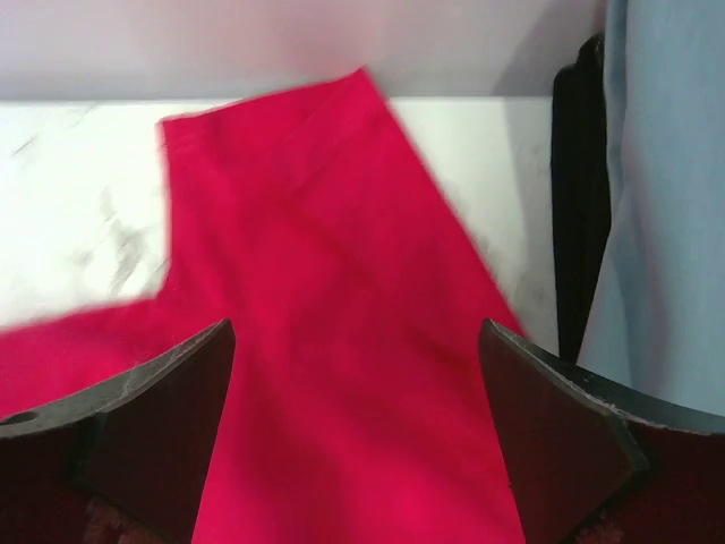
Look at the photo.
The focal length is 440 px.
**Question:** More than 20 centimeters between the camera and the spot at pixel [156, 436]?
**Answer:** nope

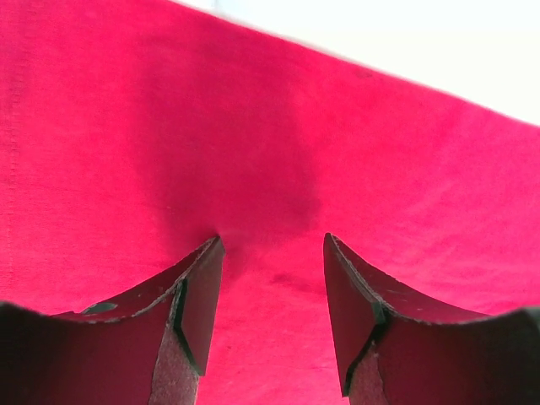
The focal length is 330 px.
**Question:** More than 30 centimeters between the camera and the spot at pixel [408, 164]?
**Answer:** nope

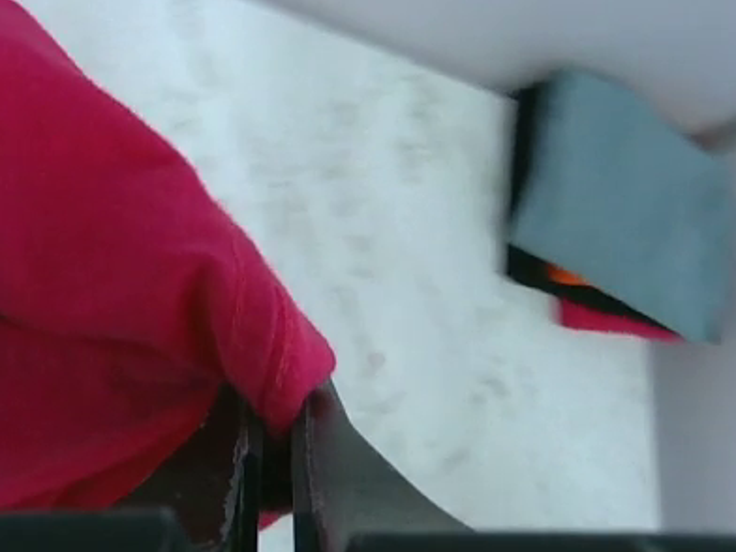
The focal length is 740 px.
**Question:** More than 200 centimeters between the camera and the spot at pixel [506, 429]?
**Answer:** nope

